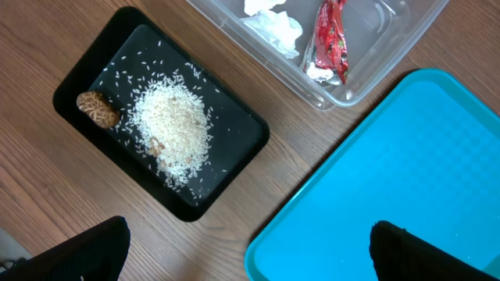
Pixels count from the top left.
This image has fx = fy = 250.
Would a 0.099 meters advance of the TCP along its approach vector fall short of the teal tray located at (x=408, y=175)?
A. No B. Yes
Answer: B
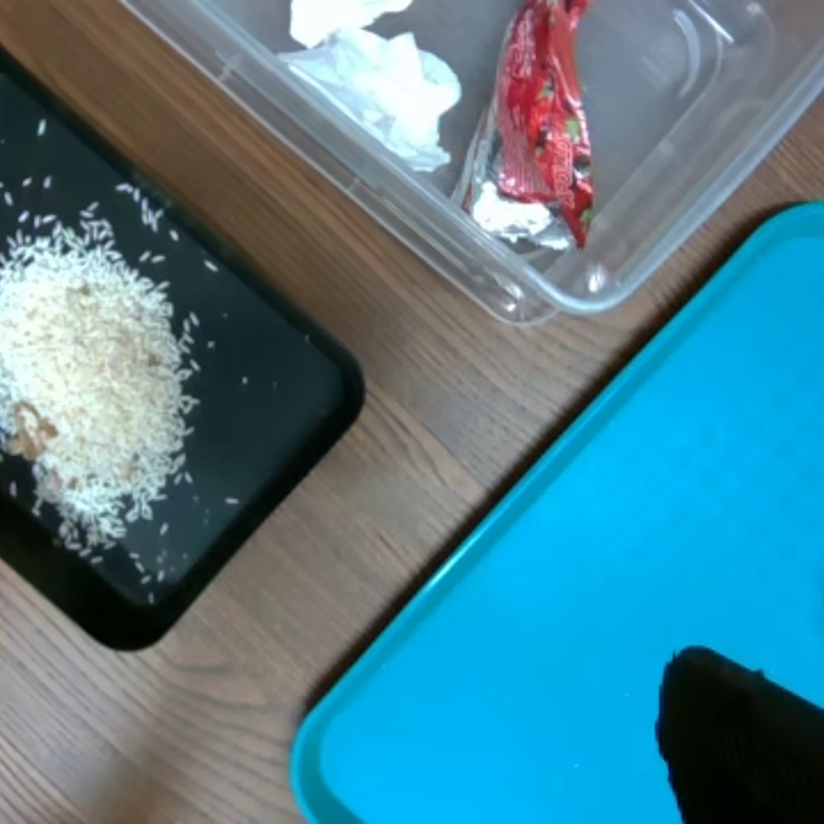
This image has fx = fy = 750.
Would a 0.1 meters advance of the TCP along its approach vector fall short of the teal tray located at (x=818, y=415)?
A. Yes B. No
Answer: A
